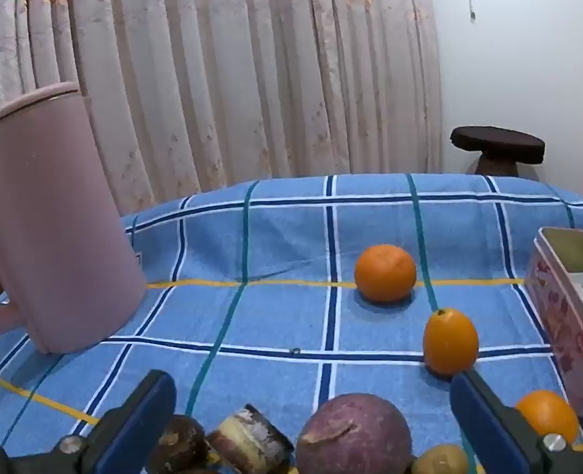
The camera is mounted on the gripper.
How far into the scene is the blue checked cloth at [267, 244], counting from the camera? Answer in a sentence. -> Looking through the camera, the blue checked cloth at [267, 244] is about 29.7 cm away.
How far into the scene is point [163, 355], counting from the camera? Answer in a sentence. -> Looking through the camera, point [163, 355] is about 21.7 cm away.
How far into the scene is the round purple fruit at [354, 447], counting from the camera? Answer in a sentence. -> Looking through the camera, the round purple fruit at [354, 447] is about 9.9 cm away.
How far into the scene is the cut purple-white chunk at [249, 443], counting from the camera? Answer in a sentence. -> Looking through the camera, the cut purple-white chunk at [249, 443] is about 12.3 cm away.
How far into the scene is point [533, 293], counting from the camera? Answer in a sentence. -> Looking through the camera, point [533, 293] is about 20.9 cm away.
